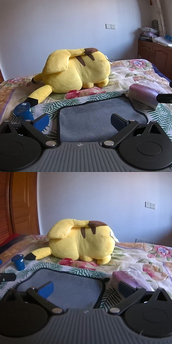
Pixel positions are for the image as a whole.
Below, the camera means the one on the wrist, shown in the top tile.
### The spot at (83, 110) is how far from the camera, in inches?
Approximately 14.4 inches.

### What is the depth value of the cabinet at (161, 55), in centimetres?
Approximately 111.1 centimetres.

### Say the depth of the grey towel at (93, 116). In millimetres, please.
Approximately 336 millimetres.

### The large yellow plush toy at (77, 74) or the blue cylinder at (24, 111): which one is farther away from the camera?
The large yellow plush toy.

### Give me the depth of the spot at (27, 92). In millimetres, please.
Approximately 540 millimetres.

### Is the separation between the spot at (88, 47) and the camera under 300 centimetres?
Yes.

